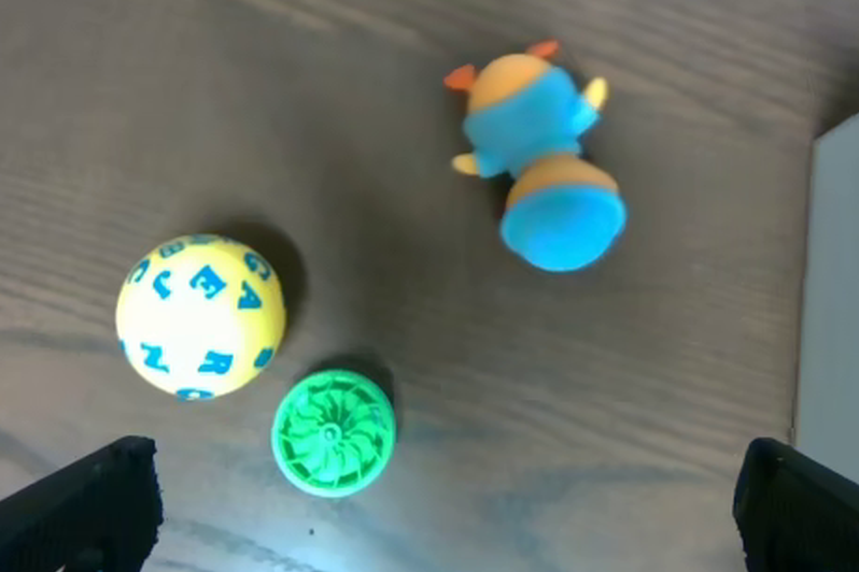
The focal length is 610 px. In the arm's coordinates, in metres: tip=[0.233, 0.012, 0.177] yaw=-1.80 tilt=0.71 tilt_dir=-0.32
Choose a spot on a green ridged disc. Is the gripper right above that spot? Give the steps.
Green ridged disc: at (335, 429)
Spot straight below the gripper: (403, 431)
Gap right in the picture: about -0.029 m
Gap up in the picture: about 0.001 m
Picture right, in the arm's axes = (cos(yaw), sin(yaw)) = (cos(-1.80), sin(-1.80)) = (-0.227, -0.974)
Picture up, in the arm's axes = (-sin(yaw), cos(yaw)) = (0.974, -0.227)
Move = gap right * picture right + gap up * picture up = -0.029 * (-0.227, -0.974) + 0.001 * (0.974, -0.227) = (0.008, 0.028) m
New position = tip + move = (0.233, 0.012) + (0.008, 0.028) = (0.241, 0.040) m
Length of the move = sqrt(0.008^2 + 0.028^2) = 0.029 m
Lined up (within 0.02 m)? 0.029 >= 0.02, so no
